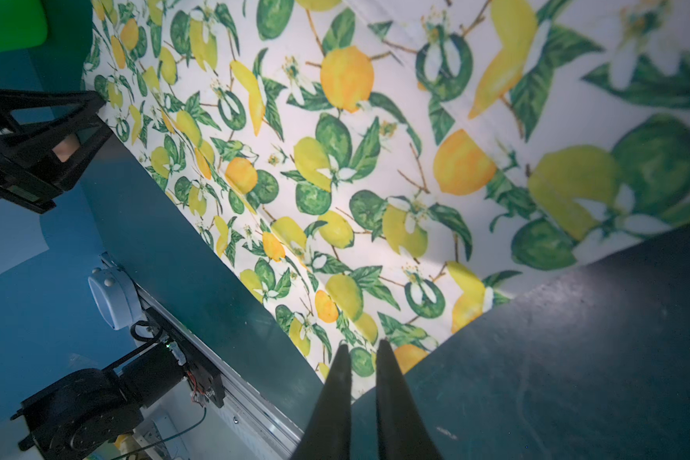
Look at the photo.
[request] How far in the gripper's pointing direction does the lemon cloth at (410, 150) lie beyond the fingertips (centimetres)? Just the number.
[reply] 4.5
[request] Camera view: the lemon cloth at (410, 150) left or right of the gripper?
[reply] right
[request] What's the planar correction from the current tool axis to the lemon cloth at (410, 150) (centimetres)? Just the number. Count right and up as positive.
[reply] 1.7, 6.3
